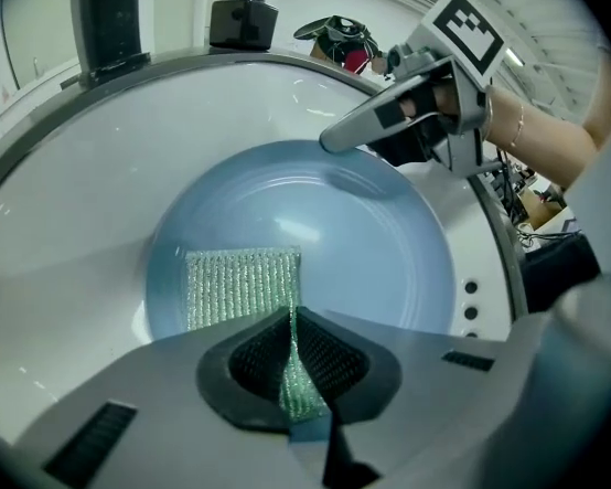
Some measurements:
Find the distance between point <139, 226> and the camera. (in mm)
Roughly 95 mm
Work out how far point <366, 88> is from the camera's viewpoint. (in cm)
Roughly 17.0 cm
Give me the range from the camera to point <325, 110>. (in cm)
Roughly 18.1 cm
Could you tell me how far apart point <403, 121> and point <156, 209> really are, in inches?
Roughly 8.3 in
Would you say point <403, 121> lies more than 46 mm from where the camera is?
Yes
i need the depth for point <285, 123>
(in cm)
Roughly 16.8 cm
